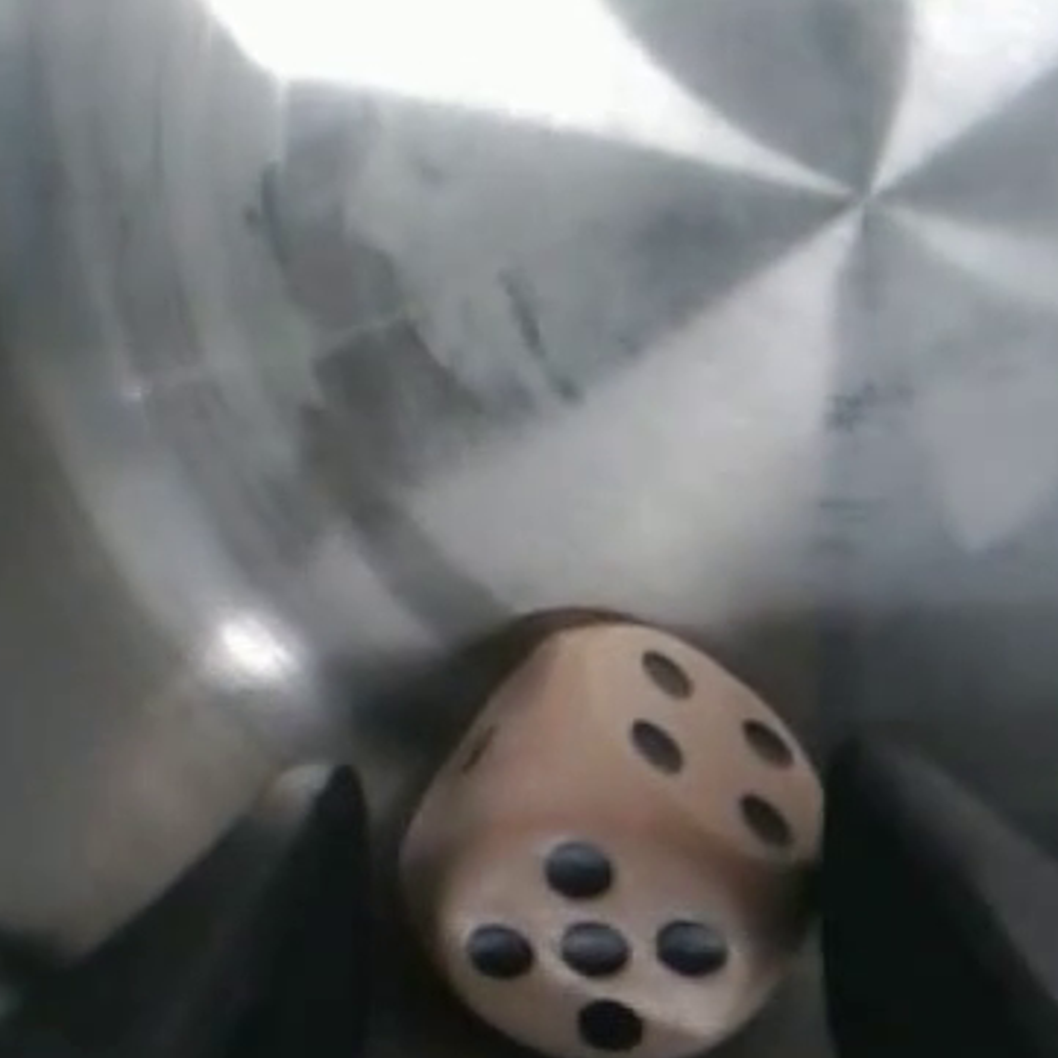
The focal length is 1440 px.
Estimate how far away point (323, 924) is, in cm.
10.0
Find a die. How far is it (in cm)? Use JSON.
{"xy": [613, 833], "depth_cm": 11.3}
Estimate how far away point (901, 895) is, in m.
0.095
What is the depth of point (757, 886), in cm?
11.4
